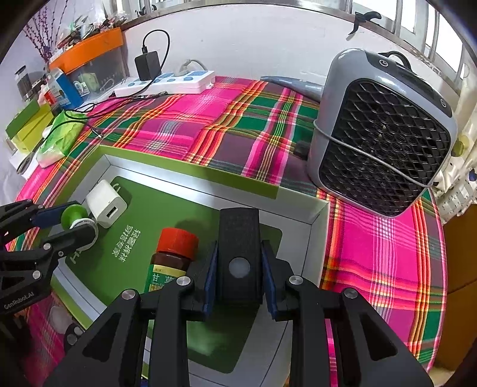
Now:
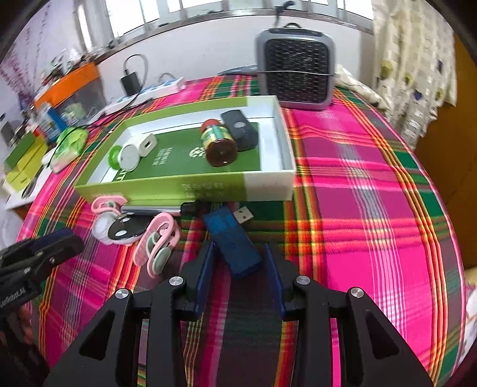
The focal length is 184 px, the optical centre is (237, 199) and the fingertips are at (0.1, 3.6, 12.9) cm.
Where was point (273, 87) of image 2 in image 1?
[334, 168]
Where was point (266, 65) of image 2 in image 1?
[337, 126]
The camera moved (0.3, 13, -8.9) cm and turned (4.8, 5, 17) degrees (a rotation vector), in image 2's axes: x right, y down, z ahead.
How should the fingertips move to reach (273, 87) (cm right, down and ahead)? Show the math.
Match in image 1: (334, 168)
Lens distortion: too large to triangulate
Depth ~ 22.4 cm
Right of the camera ~ 5.2 cm
Down from the camera ~ -16.2 cm
From the fingertips = (right, down, depth) - fingertips = (5.2, -16.2, 22.4) - (0.1, 3.6, 12.9) = (5.1, -19.8, 9.5) cm
Between the fingers? no
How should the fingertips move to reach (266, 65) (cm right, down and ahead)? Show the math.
Match in image 1: (337, 126)
Lens distortion: too large to triangulate
Depth ~ 20.3 cm
Right of the camera ~ 4.1 cm
Down from the camera ~ -18.7 cm
From the fingertips = (right, down, depth) - fingertips = (4.1, -18.7, 20.3) - (0.1, 3.6, 12.9) = (4.0, -22.3, 7.4) cm
Between the fingers? no
